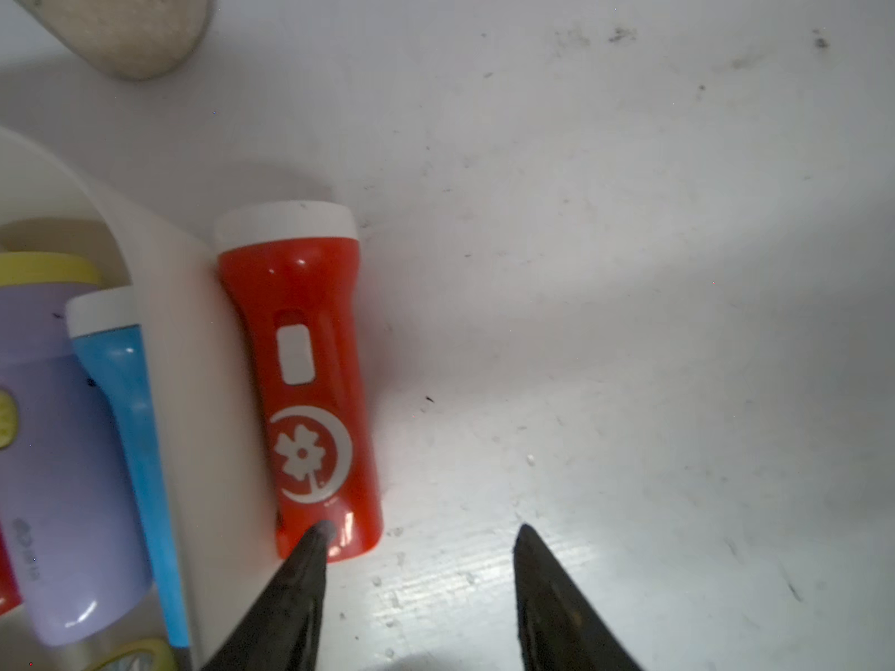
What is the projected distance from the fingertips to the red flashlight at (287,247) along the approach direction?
Approx. 2in.
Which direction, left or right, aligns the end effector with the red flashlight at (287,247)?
Left.
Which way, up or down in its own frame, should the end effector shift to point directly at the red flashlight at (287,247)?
Up.
